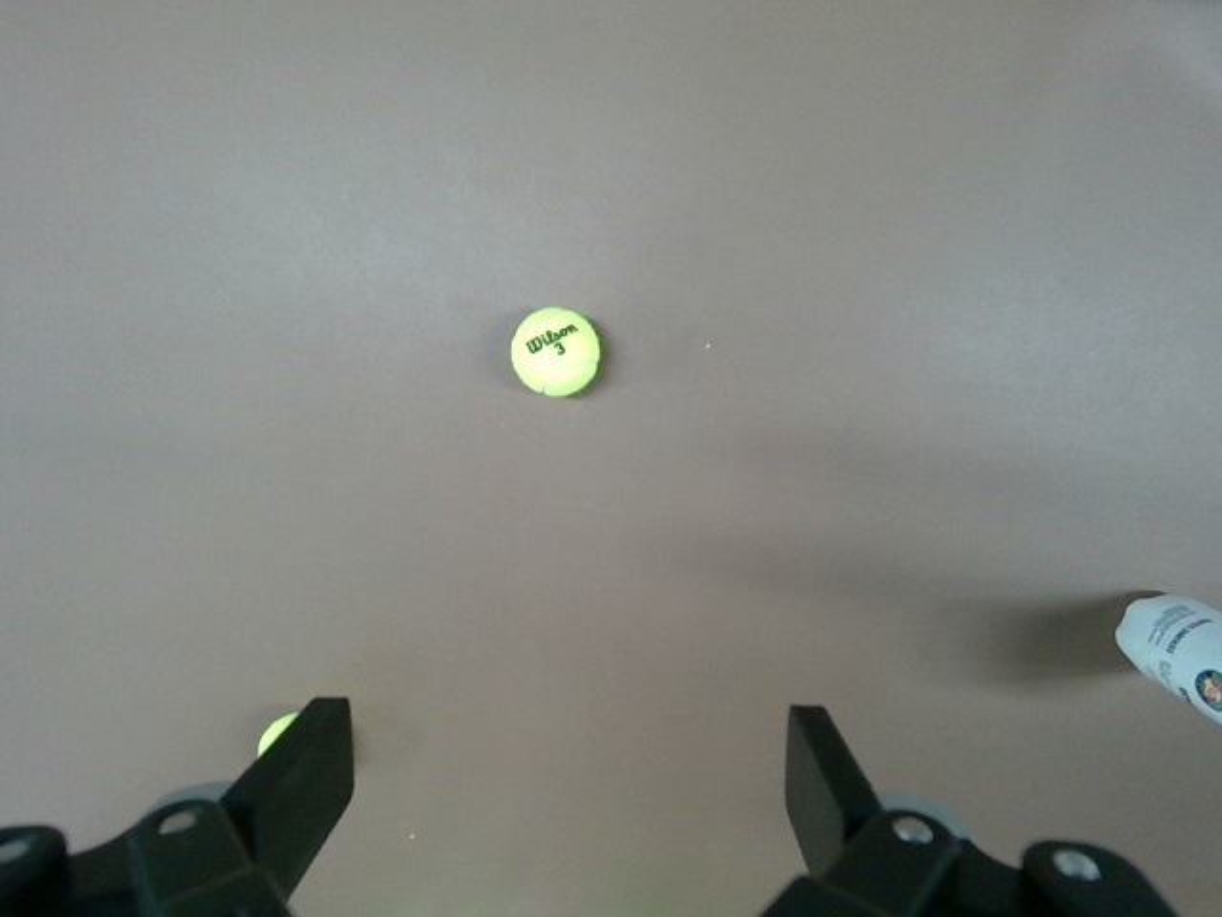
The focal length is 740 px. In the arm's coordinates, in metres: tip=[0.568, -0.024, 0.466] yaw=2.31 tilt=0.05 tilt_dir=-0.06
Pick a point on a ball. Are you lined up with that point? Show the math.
Ball: at (554, 352)
Spot straight below the gripper: (626, 469)
Gap right in the image ≈ -0.051 m
Gap up in the image ≈ 0.097 m
Image right, in the arm's axes = (cos(yaw), sin(yaw)) = (cos(2.31), sin(2.31)) = (-0.674, 0.739)
Image up, in the arm's axes = (-sin(yaw), cos(yaw)) = (-0.739, -0.674)
Move = gap right * image right + gap up * image up = -0.051 * (-0.674, 0.739) + 0.097 * (-0.739, -0.674) = (-0.037, -0.103) m
New position = tip + move = (0.568, -0.024) + (-0.037, -0.103) = (0.531, -0.127) m
Length of the move = sqrt((-0.037)^2 + (-0.103)^2) = 0.109 m
Lined up (within 0.02 m)? 0.109 >= 0.02, so no
